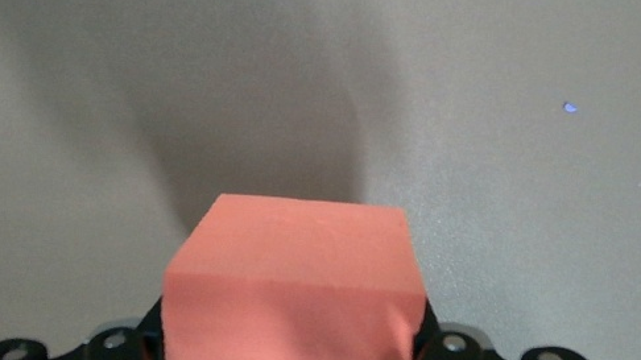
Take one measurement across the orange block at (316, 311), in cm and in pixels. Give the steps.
True size ≈ 6.0 cm
Edge pixels: (162, 310), (422, 313)
Apparent size = √((422 - 162)² + (313 - 310)²) = 260 px
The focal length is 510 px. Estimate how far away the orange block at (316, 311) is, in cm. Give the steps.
Depth = focal length × true size / apparent size = 510 × 6.0 / 260 = 11.8 cm
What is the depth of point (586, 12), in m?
0.199
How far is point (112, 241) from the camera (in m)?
0.212
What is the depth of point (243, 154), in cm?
20.7
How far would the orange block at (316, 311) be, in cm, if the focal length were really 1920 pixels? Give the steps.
Depth = focal length × true size / apparent size = 1920 × 6.0 / 260 = 44.3 cm
